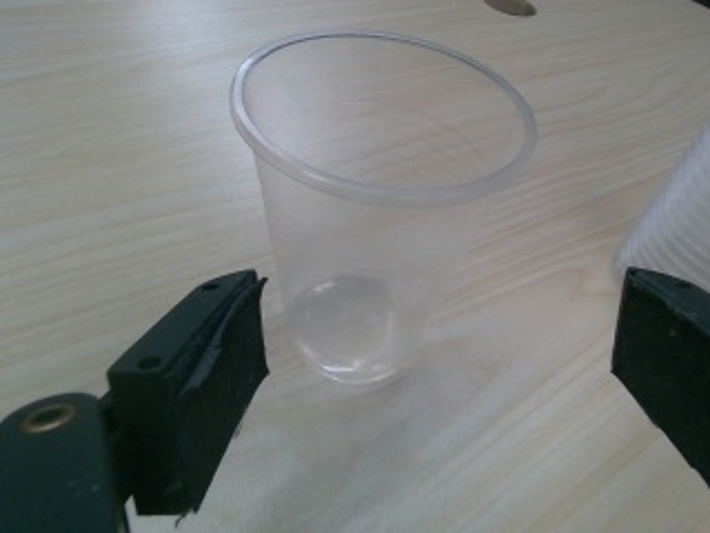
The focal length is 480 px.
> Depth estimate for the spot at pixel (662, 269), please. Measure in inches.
The depth is 7.3 inches.
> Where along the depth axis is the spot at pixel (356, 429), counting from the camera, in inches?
That's 6.1 inches.
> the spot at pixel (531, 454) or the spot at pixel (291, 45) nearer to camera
That would be the spot at pixel (291, 45).
